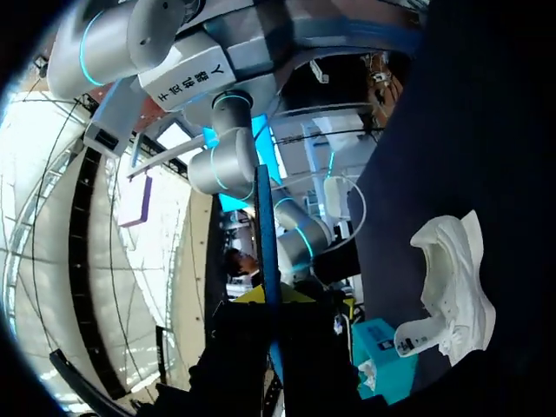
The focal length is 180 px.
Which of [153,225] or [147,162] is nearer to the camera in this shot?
[147,162]

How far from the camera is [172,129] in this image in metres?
2.407

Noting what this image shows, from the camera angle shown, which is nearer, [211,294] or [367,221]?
[367,221]

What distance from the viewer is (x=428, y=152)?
0.258m

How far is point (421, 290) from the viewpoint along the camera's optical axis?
329 millimetres

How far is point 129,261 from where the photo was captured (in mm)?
3686

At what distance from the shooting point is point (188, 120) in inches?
21.01

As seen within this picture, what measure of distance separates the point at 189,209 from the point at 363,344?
6.238m

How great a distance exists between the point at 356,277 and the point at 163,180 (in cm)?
539.3

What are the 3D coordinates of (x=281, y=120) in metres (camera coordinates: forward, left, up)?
(1.737, -0.056, 0.958)

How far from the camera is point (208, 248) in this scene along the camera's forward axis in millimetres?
5623

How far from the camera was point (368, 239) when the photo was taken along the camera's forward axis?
0.755 meters

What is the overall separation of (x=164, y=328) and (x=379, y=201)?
6.224 metres

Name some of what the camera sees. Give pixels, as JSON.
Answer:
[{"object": "insole", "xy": [266, 234]}]

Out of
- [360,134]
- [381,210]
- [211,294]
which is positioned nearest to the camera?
[381,210]

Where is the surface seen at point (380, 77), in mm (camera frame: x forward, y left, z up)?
(1164, -981, 1268)

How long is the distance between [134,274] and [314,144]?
5415mm

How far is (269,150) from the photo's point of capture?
5.367 ft
